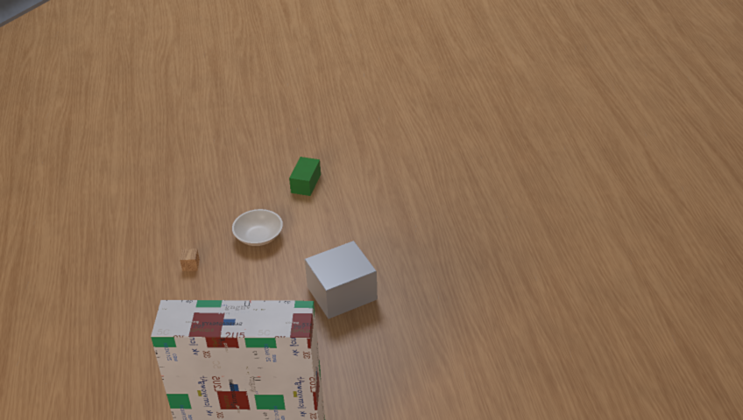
Question: Is the block at column 305, row 176 in front of the spot at pixel column 89, row 79, as seen from the camera?
Answer: Yes.

Question: Quick one: depth of the box at column 341, row 279? Answer in feet.
Answer: 4.8

Question: For this image, determine the depth of the bowl at column 257, row 227. Answer in feet.
Answer: 5.4

Question: Between the cube at column 189, row 259 and the spot at pixel column 247, row 377, what's closest to the camera?
Answer: spot at pixel column 247, row 377

